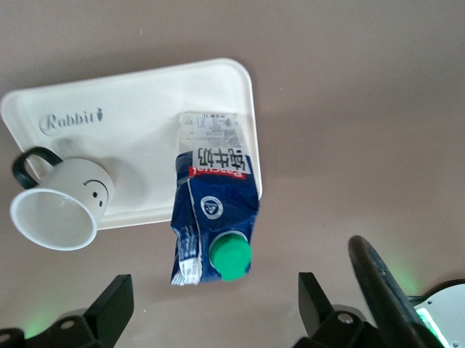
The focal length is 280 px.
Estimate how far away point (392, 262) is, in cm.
52.8
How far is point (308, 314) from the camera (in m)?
0.129
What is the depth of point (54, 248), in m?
0.349
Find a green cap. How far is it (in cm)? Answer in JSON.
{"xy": [231, 251], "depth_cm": 16.6}
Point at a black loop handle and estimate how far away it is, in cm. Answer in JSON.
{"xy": [22, 175], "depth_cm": 31.5}
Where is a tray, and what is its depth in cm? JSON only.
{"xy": [117, 121], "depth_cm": 36.1}
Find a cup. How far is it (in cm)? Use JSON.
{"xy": [59, 212], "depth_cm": 36.9}
